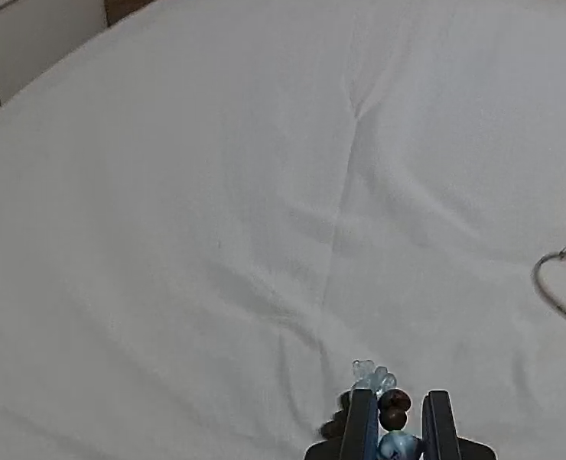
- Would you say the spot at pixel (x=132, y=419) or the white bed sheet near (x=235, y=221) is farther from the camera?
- The white bed sheet near (x=235, y=221).
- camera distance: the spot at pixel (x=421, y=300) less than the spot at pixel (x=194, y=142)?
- Yes.
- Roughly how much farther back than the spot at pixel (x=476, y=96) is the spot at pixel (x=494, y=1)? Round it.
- Approx. 35 centimetres.
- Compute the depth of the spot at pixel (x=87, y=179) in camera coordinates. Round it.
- Approx. 42 centimetres.
